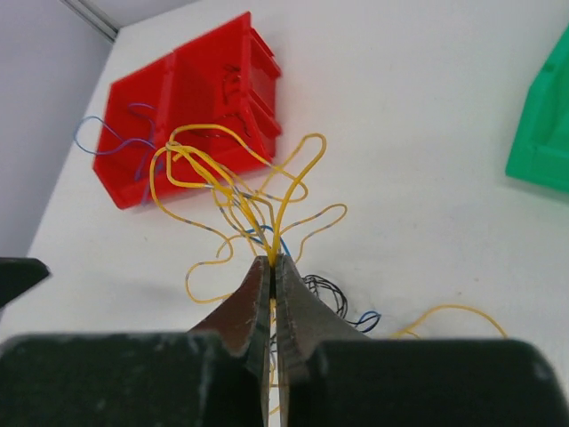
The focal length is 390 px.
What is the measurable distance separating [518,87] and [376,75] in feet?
0.458

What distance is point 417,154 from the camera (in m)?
0.365

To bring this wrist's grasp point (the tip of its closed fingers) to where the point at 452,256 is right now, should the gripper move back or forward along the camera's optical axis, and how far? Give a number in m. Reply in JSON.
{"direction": "forward", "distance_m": 0.167}

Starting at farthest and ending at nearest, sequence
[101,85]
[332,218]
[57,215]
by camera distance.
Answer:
[101,85] > [57,215] > [332,218]

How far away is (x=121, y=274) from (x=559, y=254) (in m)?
0.481

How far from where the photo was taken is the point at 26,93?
0.693m

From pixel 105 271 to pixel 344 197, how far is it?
1.164 ft

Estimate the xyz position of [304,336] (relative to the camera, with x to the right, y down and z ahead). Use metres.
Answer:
(0.004, 0.023, 0.072)

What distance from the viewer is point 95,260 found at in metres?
0.549

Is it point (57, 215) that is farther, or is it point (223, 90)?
point (57, 215)

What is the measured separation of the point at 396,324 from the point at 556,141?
0.193 m

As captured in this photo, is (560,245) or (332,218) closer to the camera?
(560,245)

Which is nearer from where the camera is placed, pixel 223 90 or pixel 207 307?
pixel 207 307

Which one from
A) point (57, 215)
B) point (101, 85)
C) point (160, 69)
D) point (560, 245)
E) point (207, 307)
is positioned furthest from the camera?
point (101, 85)

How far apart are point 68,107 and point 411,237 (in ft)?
2.383

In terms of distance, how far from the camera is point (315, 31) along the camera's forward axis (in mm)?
496

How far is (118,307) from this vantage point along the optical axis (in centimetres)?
48.9

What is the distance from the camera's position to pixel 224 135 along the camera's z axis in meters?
0.495

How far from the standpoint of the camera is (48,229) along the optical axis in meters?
0.645

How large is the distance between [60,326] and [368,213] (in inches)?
18.25

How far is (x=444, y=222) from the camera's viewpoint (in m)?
0.329

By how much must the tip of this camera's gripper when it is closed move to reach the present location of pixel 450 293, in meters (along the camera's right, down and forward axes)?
(0.136, 0.044, 0.158)

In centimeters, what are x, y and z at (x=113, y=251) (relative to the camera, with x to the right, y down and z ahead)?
(-24.2, 5.3, 53.5)

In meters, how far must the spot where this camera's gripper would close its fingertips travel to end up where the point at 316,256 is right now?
0.231

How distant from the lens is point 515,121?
0.332 m

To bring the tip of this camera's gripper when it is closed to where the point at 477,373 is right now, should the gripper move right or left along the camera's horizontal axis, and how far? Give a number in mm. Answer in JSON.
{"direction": "right", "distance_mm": 20}

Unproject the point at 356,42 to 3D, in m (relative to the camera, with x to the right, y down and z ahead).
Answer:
(0.085, -0.202, 0.454)
